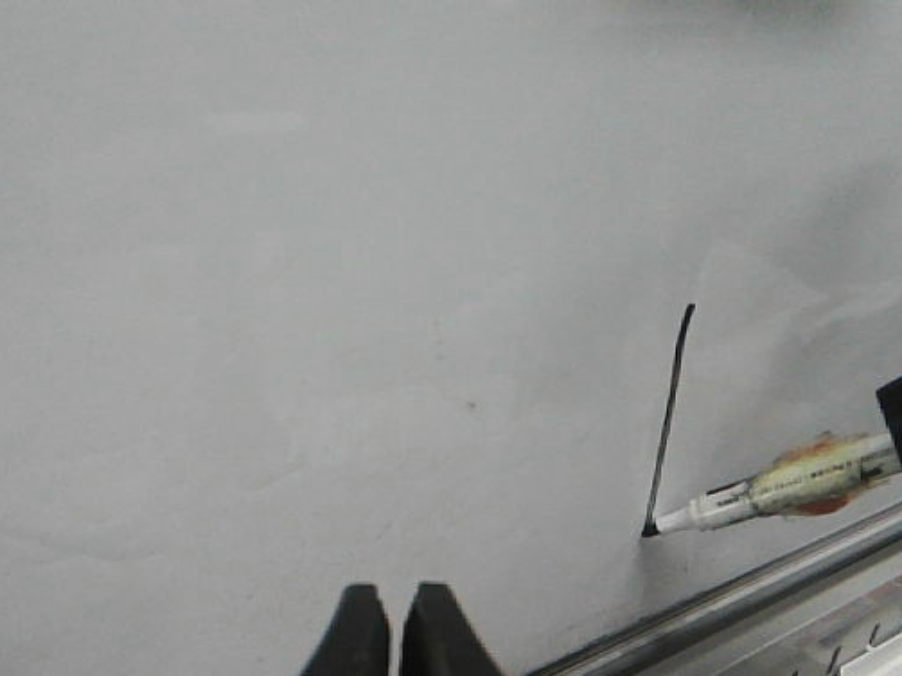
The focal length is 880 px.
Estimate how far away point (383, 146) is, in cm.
22.4
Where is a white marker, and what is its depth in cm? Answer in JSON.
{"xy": [813, 480], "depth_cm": 31.9}
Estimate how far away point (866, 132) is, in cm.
33.0
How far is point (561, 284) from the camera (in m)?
0.276
